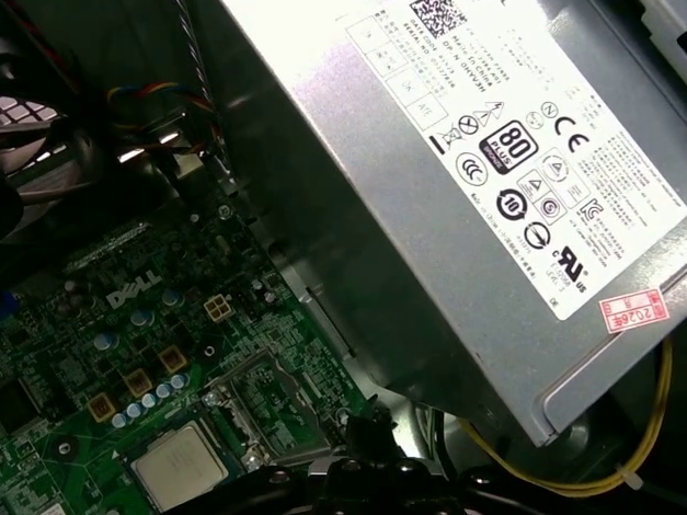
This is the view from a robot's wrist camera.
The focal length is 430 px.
| viewer distance to the cpu located at [181, 466] (m) | 0.20 |
| sensor-to-power supply located at [487, 160] distance (m) | 0.09 |
| deeper object, the point at [138, 136] vs the point at [490, 99] | point at [138, 136] |
| farther of the point at [388, 206] and the point at [122, 322] | point at [122, 322] |
| estimated depth of the point at [329, 150] (m) | 0.09 |
| the point at [106, 316] range from camera (m) | 0.21 |
